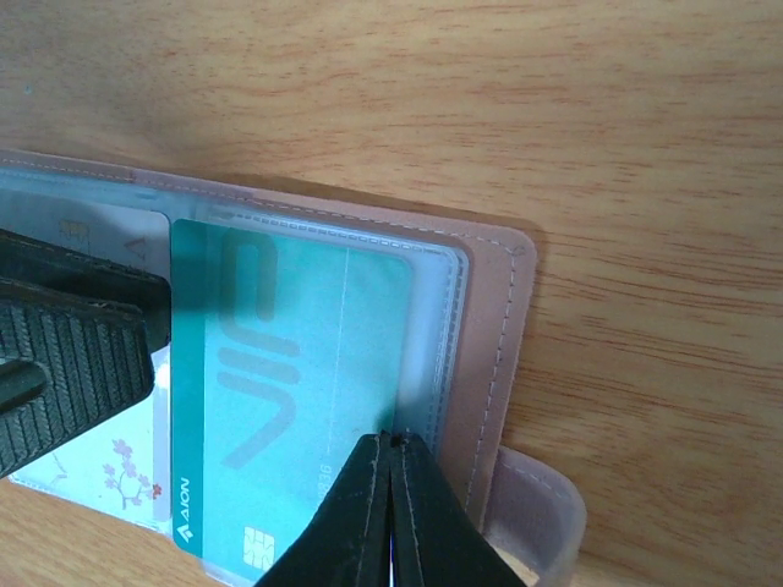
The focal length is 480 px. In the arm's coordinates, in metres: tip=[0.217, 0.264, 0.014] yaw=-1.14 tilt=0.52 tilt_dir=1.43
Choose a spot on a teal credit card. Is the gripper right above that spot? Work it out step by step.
Teal credit card: pixel (288, 391)
Spot straight below the gripper: (405, 444)
Gap right in the picture ≈ -0.022 m
Gap up in the picture ≈ 0.012 m
Picture right, in the arm's axes = (cos(yaw), sin(yaw)) = (cos(-1.14), sin(-1.14)) = (0.418, -0.909)
Picture up, in the arm's axes = (-sin(yaw), cos(yaw)) = (0.909, 0.418)
Move = gap right * picture right + gap up * picture up = -0.022 * (0.418, -0.909) + 0.012 * (0.909, 0.418) = (0.002, 0.025) m
Goal = tip + move = (0.217, 0.264) + (0.002, 0.025) = (0.219, 0.289) m
Distance to move = sqrt(0.002^2 + 0.025^2) = 0.025 m
Lined up (within 0.02 m)? 0.025 >= 0.02, so no
